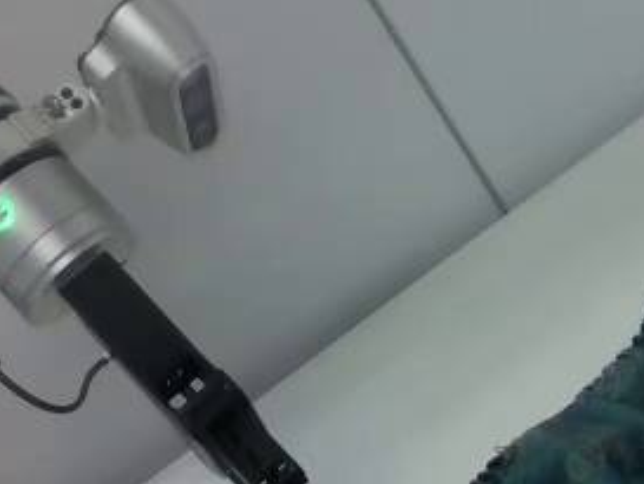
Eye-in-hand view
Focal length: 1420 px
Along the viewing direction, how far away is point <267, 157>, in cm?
89.9 centimeters
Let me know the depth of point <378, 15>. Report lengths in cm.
90.2 centimeters
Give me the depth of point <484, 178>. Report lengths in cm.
93.9 centimeters
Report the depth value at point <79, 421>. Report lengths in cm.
92.1 centimeters
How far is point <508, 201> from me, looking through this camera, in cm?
94.1 centimeters
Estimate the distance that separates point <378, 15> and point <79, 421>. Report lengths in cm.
31.9 centimeters
